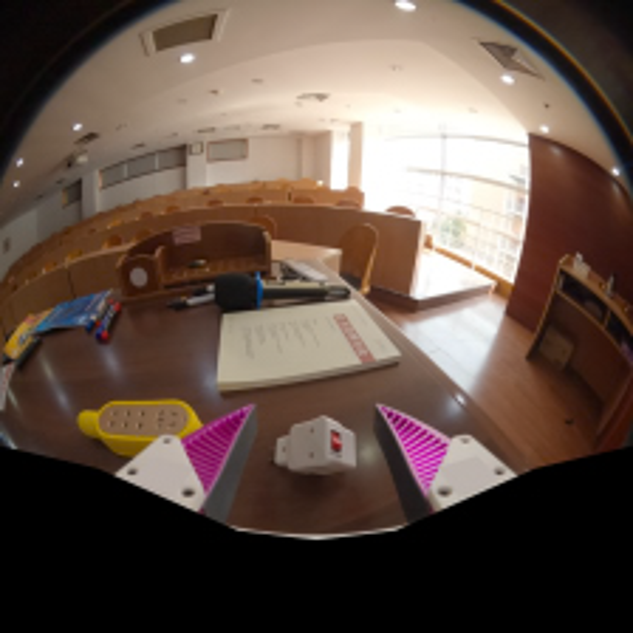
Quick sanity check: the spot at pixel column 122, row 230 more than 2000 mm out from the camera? yes
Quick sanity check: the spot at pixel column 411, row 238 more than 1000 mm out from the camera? yes
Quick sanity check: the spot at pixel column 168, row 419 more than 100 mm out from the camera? yes
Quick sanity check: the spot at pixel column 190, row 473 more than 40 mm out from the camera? yes
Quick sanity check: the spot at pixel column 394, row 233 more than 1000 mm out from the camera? yes
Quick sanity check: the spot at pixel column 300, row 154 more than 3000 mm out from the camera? yes
